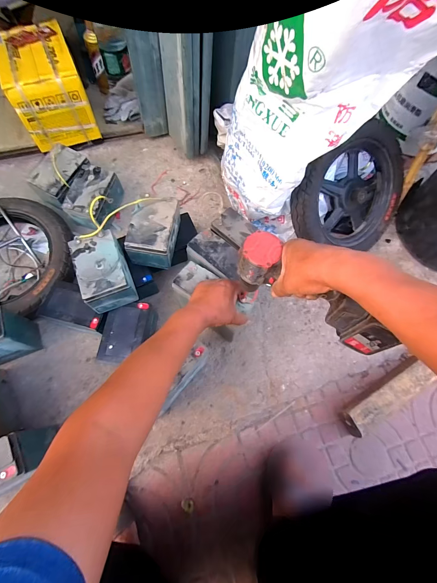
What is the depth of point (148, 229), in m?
0.616
